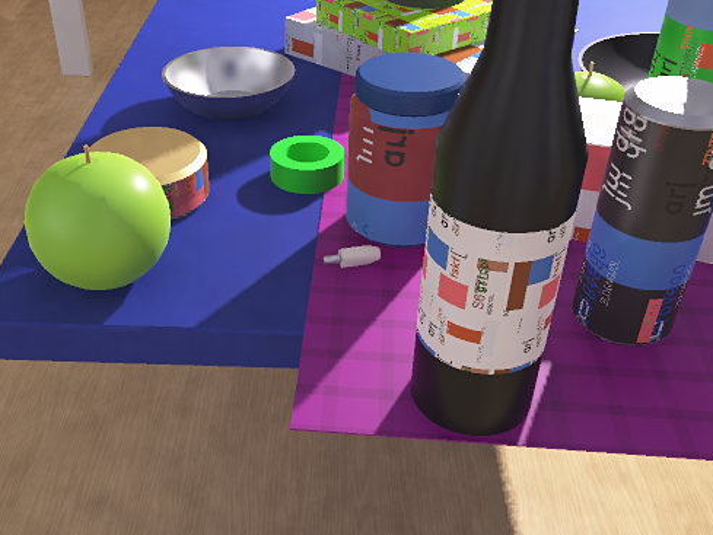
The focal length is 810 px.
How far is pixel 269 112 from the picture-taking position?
2.226 ft

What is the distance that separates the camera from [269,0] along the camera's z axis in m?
0.920

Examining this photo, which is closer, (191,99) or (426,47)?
(191,99)

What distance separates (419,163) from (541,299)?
0.153 metres

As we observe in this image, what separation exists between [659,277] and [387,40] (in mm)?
359

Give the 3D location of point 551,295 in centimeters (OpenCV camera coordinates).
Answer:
(8.3, 1.2, 35.6)

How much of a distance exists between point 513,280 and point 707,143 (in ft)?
0.380

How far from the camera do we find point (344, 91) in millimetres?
716

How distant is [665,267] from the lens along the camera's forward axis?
1.359ft

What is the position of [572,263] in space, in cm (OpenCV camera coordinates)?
(13.2, -0.3, 51.2)

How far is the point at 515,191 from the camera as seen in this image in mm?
313

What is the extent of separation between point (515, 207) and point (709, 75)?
28.6 cm

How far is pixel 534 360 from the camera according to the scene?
1.230 feet

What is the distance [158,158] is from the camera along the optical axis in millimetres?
535

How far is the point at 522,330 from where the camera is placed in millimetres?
356

